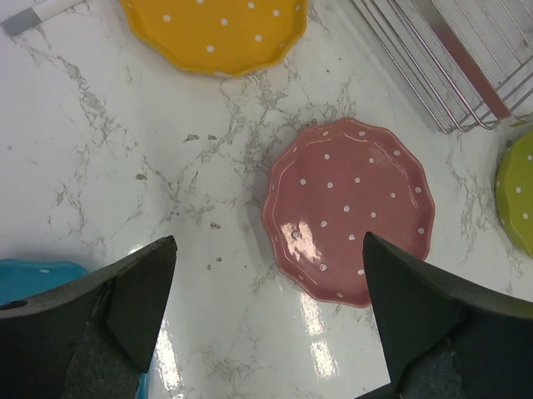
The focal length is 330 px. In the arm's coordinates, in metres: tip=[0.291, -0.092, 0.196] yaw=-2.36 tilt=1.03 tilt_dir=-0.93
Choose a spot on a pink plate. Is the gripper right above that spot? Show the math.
Pink plate: pixel (346, 180)
Spot straight below the gripper: (229, 243)
Offset right in the picture ≈ 0.126 m
Offset up in the picture ≈ 0.067 m
Picture right, in the arm's axes = (cos(yaw), sin(yaw)) = (cos(-2.36), sin(-2.36)) = (-0.710, -0.704)
Picture up, in the arm's axes = (-sin(yaw), cos(yaw)) = (0.704, -0.710)
Move = offset right · picture right + offset up · picture up = 0.126 · (-0.710, -0.704) + 0.067 · (0.704, -0.710) = (-0.042, -0.136) m
Goal = tip + move = (0.291, -0.092) + (-0.042, -0.136) = (0.249, -0.228) m
Length of the move = √((-0.042)² + (-0.136)²) = 0.142 m
Lined up (within 0.02 m)? 0.142 ≥ 0.02, so no
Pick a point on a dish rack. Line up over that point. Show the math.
Dish rack: pixel (461, 53)
Spot straight below the gripper: (229, 243)
Offset right in the picture ≈ 0.189 m
Offset up in the picture ≈ 0.163 m
Picture right, in the arm's axes = (cos(yaw), sin(yaw)) = (cos(-2.36), sin(-2.36)) = (-0.710, -0.704)
Picture up, in the arm's axes = (-sin(yaw), cos(yaw)) = (0.704, -0.710)
Move = offset right · picture right + offset up · picture up = 0.189 · (-0.710, -0.704) + 0.163 · (0.704, -0.710) = (-0.019, -0.249) m
Goal = tip + move = (0.291, -0.092) + (-0.019, -0.249) = (0.272, -0.341) m
Length of the move = √((-0.019)² + (-0.249)²) = 0.250 m
Lined up before the move (within 0.02 m)? 0.250 ≥ 0.02, so no
